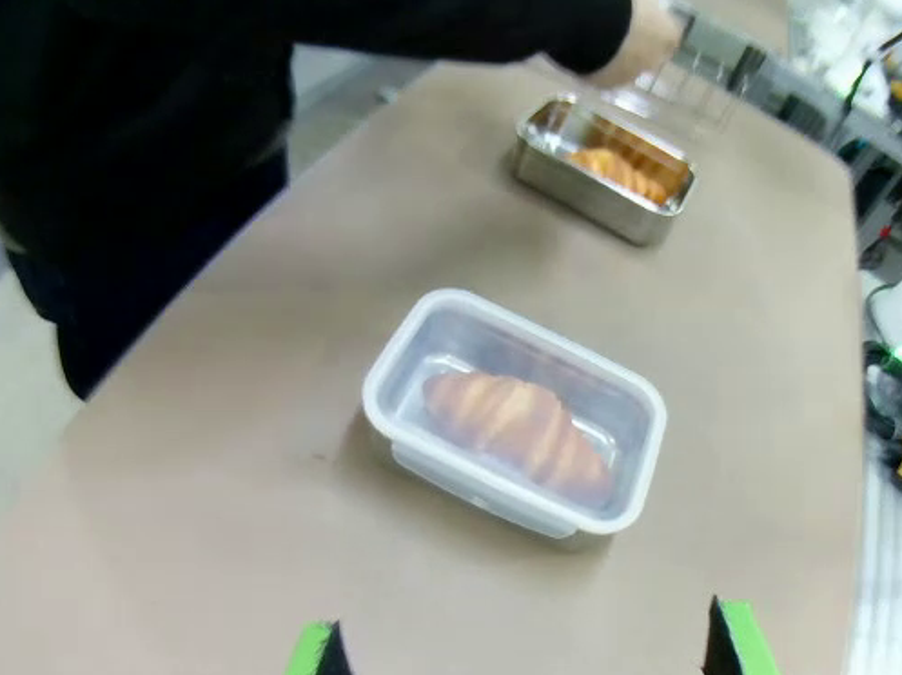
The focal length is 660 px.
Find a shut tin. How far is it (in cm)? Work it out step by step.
Position in the image: (516, 409)
Edge pixels: (381, 354), (649, 484)
Size in pixels = √((649 - 381)² + (484 - 354)²) = 298 px
Real size ≈ 19.7 cm
Distance from the camera = focal length × real size / size in pixels = 660 × 19.7 / 298 = 43.6 cm
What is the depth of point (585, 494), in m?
0.452
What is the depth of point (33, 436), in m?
1.186
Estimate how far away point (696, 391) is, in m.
0.565
